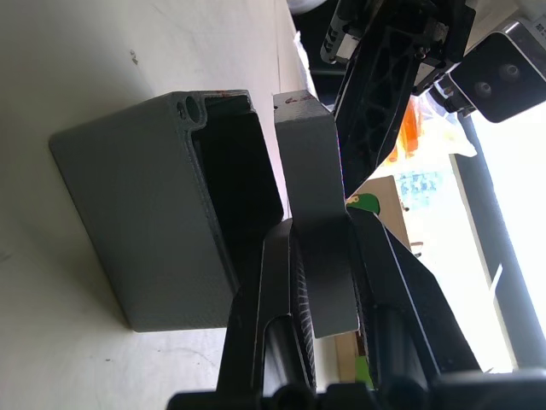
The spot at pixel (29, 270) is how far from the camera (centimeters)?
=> 8.1 cm
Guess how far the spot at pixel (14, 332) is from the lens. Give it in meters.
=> 0.075 m
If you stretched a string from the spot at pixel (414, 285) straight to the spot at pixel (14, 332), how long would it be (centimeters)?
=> 8.7 cm
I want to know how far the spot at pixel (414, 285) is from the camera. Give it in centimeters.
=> 6.4 cm
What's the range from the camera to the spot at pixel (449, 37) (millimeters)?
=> 135 mm
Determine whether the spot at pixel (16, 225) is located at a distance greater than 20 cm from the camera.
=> No
